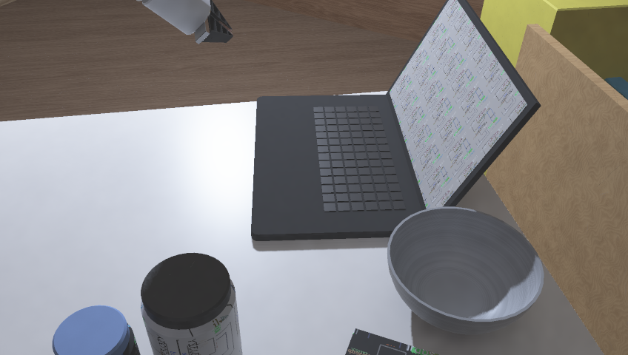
Say the depth of the jar at (190, 307). Give it in mm. 460 millimetres from the camera.
Tell me the distance from the viewpoint to the laptop at (389, 139). Give it in mm. It's roughly 877 millimetres from the lens.
Work out which of pixel (175, 71) and the bowl at (463, 269) is closer to the camera. That would be the bowl at (463, 269).
From the camera's point of view, which is nearer: pixel (378, 191) or pixel (372, 310)? Pixel (372, 310) is nearer the lens.
Depth to pixel (350, 100), please. Give it in mm. 968 millimetres from the camera.
Range to pixel (55, 329) in mm? It's 606 millimetres away.
From the camera's point of view, which is nearer: pixel (98, 351) or pixel (396, 57)? Pretty sure it's pixel (98, 351).
